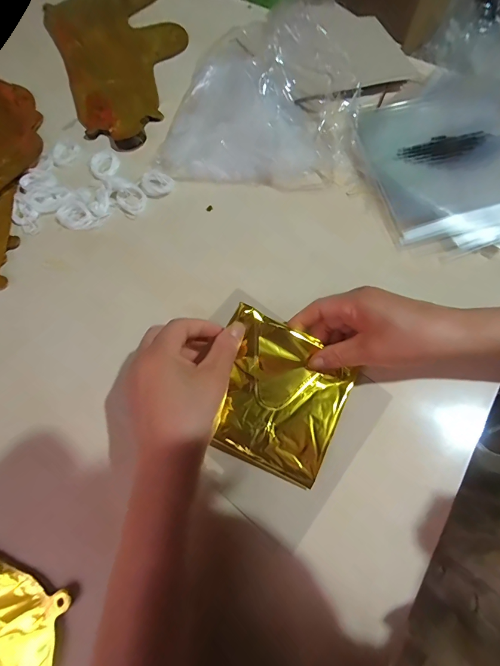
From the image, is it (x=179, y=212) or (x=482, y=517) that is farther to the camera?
(x=179, y=212)

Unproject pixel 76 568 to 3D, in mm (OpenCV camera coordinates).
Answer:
(-139, 191, 279)

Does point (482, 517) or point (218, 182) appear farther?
point (218, 182)

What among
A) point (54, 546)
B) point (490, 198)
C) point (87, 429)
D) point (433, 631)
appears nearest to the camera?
point (433, 631)

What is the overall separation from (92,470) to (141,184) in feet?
1.08

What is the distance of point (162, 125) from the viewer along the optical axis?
0.46 meters

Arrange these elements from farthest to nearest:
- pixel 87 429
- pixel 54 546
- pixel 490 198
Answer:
pixel 490 198, pixel 87 429, pixel 54 546

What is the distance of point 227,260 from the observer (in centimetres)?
38.5

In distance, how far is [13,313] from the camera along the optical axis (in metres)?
0.37

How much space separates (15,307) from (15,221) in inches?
4.57

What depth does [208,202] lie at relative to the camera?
0.41 m

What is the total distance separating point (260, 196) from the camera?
409 mm

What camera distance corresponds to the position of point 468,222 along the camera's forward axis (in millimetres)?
364

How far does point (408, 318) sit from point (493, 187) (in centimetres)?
25.5

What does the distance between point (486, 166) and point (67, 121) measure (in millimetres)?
562

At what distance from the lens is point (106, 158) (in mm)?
444

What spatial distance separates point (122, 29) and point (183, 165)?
0.34 m

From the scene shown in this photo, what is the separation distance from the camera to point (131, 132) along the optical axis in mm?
457

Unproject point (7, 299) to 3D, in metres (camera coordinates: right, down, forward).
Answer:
(-0.268, -0.038, 0.379)

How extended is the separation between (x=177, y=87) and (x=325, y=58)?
0.22m

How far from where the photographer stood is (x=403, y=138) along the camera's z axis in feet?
1.35

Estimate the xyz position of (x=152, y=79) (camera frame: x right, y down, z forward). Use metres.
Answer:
(-0.147, -0.386, 0.507)

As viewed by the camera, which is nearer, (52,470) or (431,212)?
(52,470)
